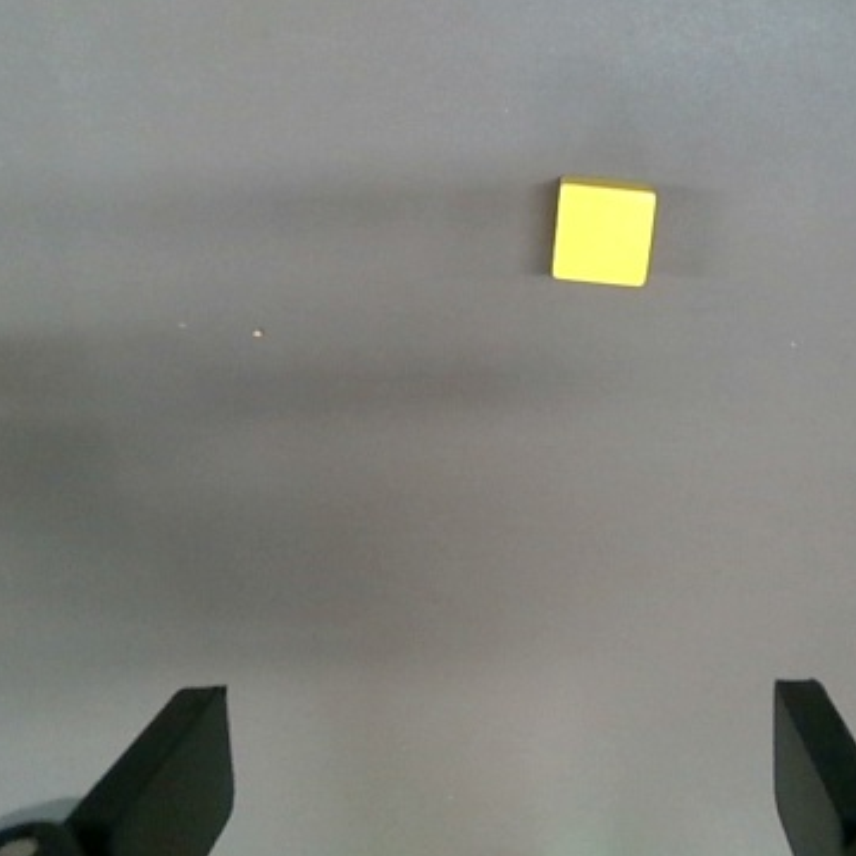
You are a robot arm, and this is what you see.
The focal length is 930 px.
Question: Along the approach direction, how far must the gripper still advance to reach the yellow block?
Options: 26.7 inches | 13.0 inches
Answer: 13.0 inches

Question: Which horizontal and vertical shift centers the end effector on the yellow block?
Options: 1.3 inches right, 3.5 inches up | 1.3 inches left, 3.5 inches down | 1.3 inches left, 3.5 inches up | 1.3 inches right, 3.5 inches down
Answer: 1.3 inches right, 3.5 inches up

